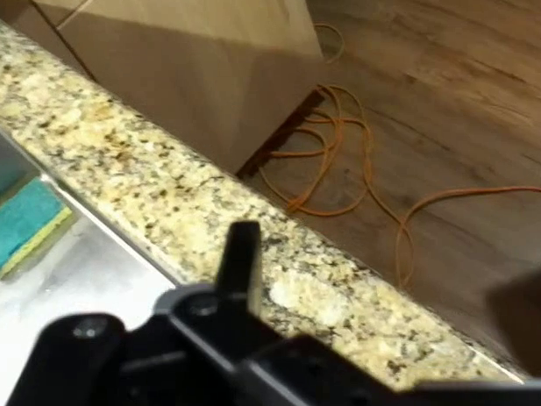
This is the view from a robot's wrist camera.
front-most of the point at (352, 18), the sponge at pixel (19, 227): The sponge at pixel (19, 227).
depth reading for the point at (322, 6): 1.81 m.
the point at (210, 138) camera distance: 1.40 m.
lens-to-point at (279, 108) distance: 1.52 m.
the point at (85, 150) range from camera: 0.63 m.
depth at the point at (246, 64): 1.35 m.
